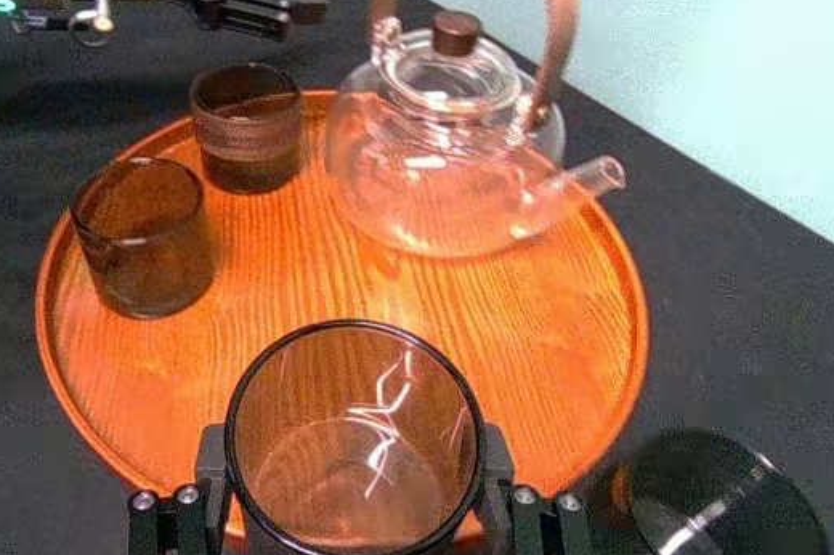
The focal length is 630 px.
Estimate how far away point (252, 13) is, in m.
0.36
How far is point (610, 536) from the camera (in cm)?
23.2
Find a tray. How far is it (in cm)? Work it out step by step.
Pixel: (550, 328)
Opposite edges: (36, 292), (642, 290)
Apparent span = √((642 − 36)² + (292 − 290)²) = 606 px
Physical span ≈ 32.9 cm
Distance = focal length × physical span / apparent span = 630 × 32.9 / 606 = 34.2 cm
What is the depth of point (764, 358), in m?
0.33
